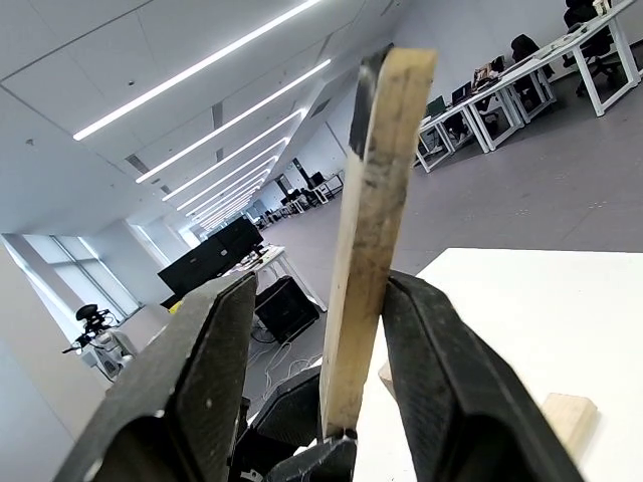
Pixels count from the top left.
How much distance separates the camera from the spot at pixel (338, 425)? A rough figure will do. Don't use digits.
Eleven centimetres.
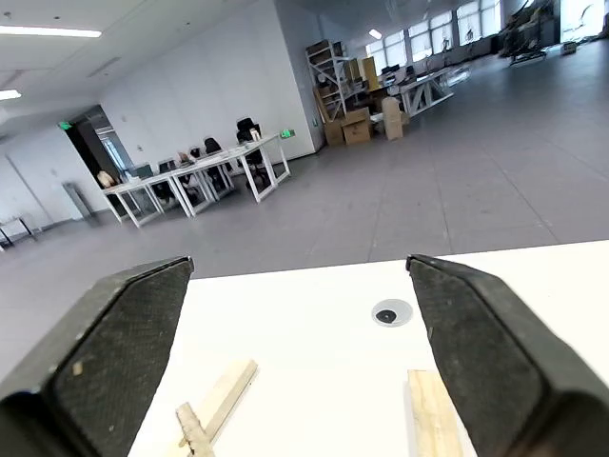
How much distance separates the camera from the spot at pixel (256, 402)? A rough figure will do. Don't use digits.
Thirty-five centimetres.
